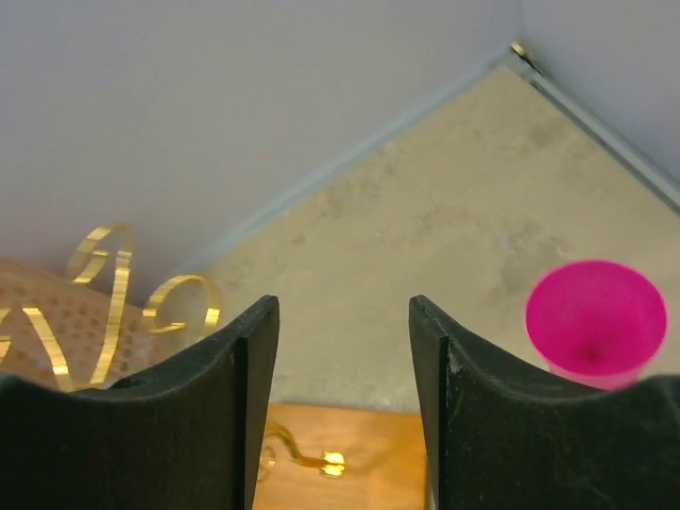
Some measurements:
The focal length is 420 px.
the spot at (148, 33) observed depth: 0.470m
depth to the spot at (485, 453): 0.070m
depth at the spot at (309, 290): 0.605m
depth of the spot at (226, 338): 0.102m
